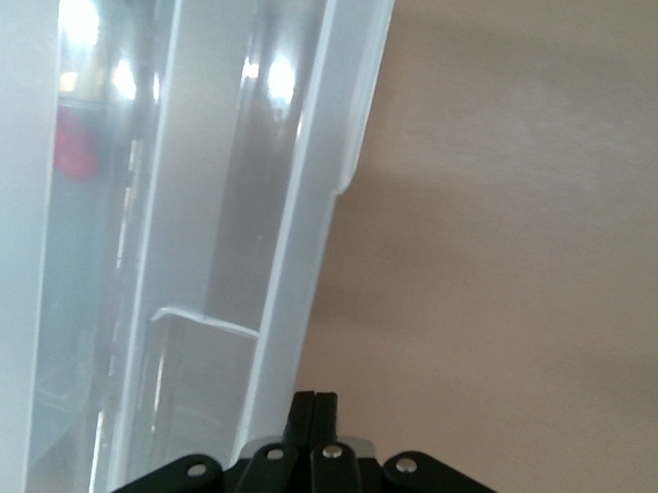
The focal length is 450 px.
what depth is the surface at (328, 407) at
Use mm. Depth: 145 mm.
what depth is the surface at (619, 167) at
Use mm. Depth: 269 mm.
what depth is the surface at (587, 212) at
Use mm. Depth: 277 mm.
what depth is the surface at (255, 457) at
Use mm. Depth: 115 mm.
